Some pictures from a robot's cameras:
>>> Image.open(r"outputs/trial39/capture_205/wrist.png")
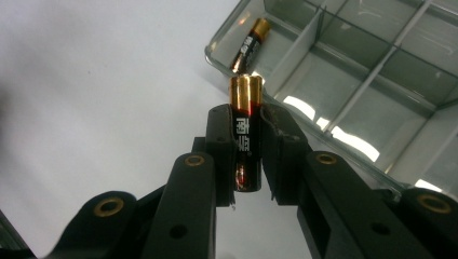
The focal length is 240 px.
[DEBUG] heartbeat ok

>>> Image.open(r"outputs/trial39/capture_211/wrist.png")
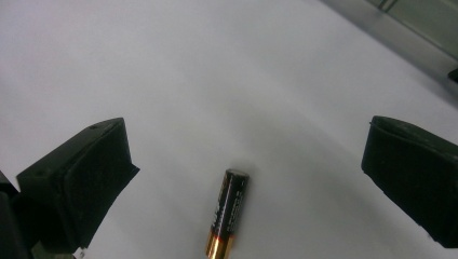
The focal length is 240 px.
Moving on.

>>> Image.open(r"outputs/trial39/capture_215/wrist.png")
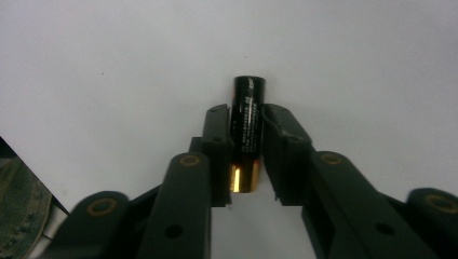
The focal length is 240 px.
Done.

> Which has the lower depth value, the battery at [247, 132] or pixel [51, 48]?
the battery at [247, 132]
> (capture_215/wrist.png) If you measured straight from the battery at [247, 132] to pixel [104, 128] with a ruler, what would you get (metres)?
0.079 meters
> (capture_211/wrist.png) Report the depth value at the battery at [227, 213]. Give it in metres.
0.127 meters
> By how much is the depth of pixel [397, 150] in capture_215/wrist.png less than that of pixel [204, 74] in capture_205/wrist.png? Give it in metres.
0.100 meters
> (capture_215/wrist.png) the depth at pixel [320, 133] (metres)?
0.107 meters
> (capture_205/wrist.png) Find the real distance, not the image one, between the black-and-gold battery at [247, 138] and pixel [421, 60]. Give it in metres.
0.111 meters
